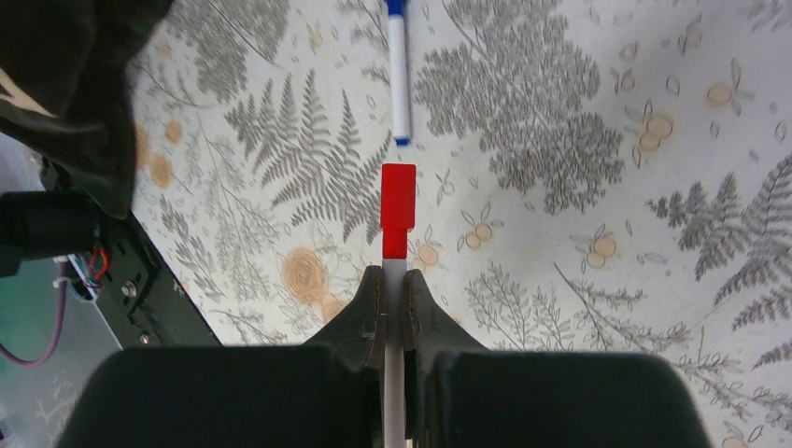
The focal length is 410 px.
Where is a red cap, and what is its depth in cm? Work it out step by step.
Location: (397, 205)
Edge pixels: (396, 257), (399, 164)
Span in pixels = √((399 − 396)² + (257 − 164)²) = 93 px
Physical span ≈ 3.3 cm
Distance = focal length × physical span ÷ span in pixels = 410 × 3.3 ÷ 93 = 14.5 cm
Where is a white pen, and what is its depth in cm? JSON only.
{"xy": [400, 92], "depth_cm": 23.2}
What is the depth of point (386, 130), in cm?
24.5
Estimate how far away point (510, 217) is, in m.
0.216
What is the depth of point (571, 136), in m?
0.198
